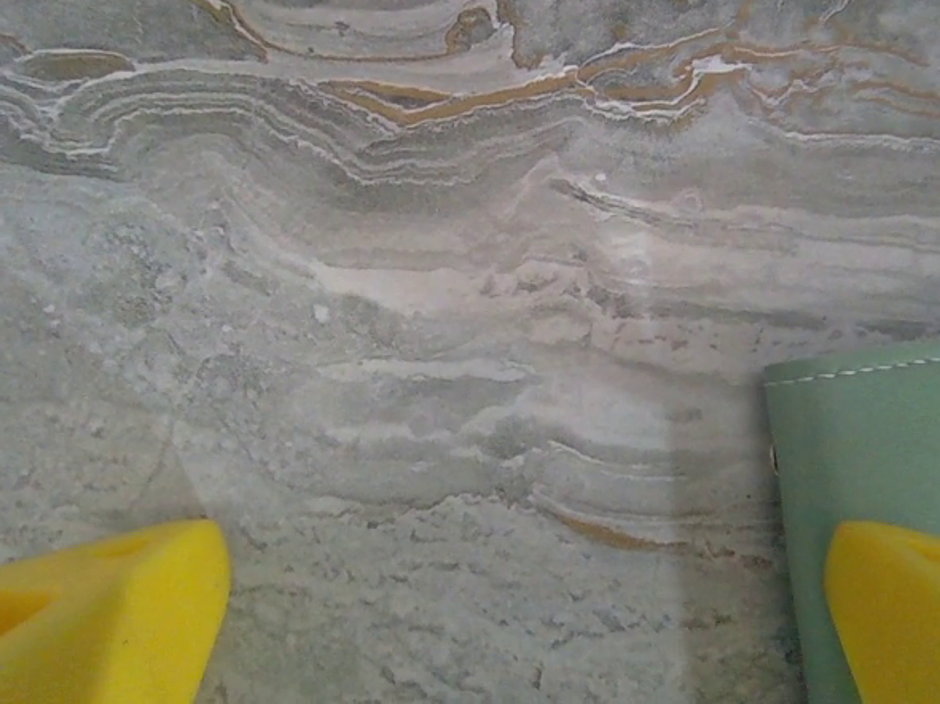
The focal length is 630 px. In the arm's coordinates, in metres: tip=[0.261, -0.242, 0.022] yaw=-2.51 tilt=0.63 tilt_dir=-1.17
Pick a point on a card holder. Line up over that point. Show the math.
Card holder: at (908, 434)
Going straight down, the gripper lands at: (518, 547)
Gap right in the image ≈ 0.060 m
Gap up in the image ≈ 0.017 m
Image right, in the arm's axes = (cos(yaw), sin(yaw)) = (cos(-2.51), sin(-2.51)) = (-0.807, -0.590)
Image up, in the arm's axes = (-sin(yaw), cos(yaw)) = (0.590, -0.807)
Move = gap right × image right + gap up × image up = 0.060 × (-0.807, -0.590) + 0.017 × (0.590, -0.807) = (-0.038, -0.049) m
New position = tip + move = (0.261, -0.242) + (-0.038, -0.049) = (0.223, -0.291) m
Length of the move = √((-0.038)² + (-0.049)²) = 0.062 m
Lined up to begin with (within 0.02 m)? 0.062 ≥ 0.02, so no
